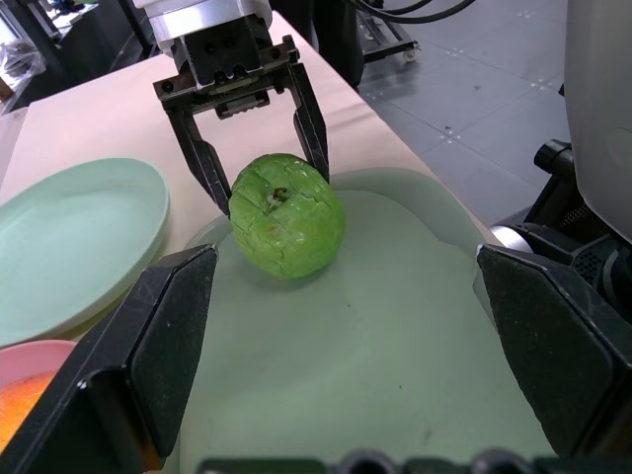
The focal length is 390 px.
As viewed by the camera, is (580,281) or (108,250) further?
(108,250)

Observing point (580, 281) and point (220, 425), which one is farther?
point (220, 425)

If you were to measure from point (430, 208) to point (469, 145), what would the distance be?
1077mm

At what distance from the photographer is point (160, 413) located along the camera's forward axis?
6.7 cm

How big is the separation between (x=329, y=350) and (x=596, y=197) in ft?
0.499

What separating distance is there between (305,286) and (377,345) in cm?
5.8

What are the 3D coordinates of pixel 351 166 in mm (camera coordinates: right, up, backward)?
(28, 57, -308)

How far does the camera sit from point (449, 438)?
0.173 metres

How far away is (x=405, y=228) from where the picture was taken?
25.2 centimetres

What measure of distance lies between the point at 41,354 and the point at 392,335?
215mm

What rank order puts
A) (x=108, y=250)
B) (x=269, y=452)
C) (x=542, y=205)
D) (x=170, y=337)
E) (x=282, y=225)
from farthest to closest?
(x=542, y=205) → (x=108, y=250) → (x=282, y=225) → (x=269, y=452) → (x=170, y=337)

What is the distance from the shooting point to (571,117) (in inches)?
7.07

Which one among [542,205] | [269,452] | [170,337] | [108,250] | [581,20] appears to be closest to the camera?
[170,337]

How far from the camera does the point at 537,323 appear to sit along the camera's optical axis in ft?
0.253

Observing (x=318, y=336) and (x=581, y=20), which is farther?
(x=318, y=336)

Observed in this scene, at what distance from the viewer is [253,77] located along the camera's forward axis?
8.24 inches

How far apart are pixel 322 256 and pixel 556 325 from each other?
16.5 centimetres

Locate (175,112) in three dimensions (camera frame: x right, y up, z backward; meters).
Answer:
(-0.077, 0.069, -0.213)

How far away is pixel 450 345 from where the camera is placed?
0.199 meters

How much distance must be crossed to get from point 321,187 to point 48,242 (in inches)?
10.43

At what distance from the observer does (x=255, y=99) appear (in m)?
0.235

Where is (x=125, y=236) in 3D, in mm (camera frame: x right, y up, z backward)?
(-152, 1, -311)

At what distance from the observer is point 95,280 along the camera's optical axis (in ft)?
0.936
